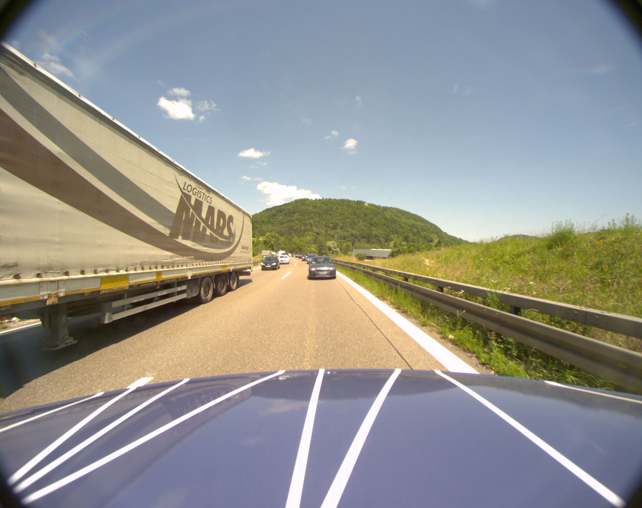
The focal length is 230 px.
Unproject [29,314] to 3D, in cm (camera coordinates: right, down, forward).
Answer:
(-361, 71, 278)

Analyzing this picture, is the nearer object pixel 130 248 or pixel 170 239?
pixel 130 248

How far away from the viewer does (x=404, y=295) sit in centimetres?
637

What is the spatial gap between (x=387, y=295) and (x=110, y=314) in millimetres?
6686

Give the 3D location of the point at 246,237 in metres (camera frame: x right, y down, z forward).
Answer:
(-4.04, -1.00, 12.00)

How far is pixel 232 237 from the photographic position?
988 centimetres

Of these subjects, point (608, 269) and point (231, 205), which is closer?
point (608, 269)

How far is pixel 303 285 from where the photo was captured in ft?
40.3

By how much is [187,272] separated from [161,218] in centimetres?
164

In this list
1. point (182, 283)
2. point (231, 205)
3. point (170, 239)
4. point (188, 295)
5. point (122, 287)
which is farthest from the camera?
point (231, 205)

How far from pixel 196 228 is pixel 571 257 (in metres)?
12.4

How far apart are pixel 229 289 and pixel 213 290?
5.16ft

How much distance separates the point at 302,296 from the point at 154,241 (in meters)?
5.32

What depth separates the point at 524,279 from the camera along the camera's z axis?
27.3 feet

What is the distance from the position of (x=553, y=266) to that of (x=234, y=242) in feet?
40.3

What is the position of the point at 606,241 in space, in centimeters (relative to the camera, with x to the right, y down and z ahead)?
(937, -49, 743)

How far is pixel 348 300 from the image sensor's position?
7917 millimetres

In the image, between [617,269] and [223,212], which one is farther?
[223,212]

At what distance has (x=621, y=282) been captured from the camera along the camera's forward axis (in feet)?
18.5

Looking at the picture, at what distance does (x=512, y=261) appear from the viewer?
9.50 m

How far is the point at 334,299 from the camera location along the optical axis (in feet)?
27.0

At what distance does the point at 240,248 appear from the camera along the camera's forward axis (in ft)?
35.8

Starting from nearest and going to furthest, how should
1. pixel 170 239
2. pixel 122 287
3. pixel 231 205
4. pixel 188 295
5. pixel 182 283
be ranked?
pixel 122 287
pixel 170 239
pixel 182 283
pixel 188 295
pixel 231 205
